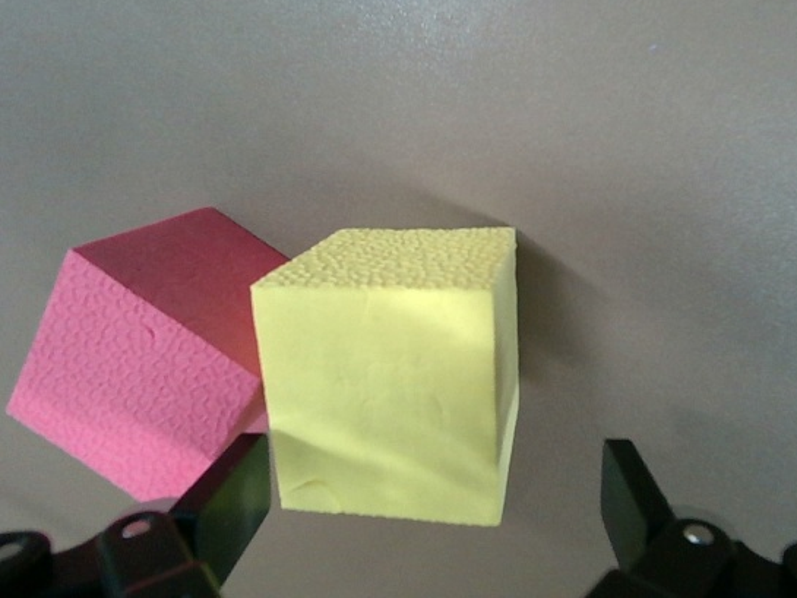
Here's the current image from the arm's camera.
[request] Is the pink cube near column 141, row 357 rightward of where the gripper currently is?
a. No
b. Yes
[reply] a
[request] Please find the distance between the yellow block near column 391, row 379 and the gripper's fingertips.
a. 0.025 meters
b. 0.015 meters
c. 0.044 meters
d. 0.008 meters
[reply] c
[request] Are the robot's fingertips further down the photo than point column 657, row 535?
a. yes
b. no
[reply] b
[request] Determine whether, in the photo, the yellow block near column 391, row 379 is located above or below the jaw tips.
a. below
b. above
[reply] b
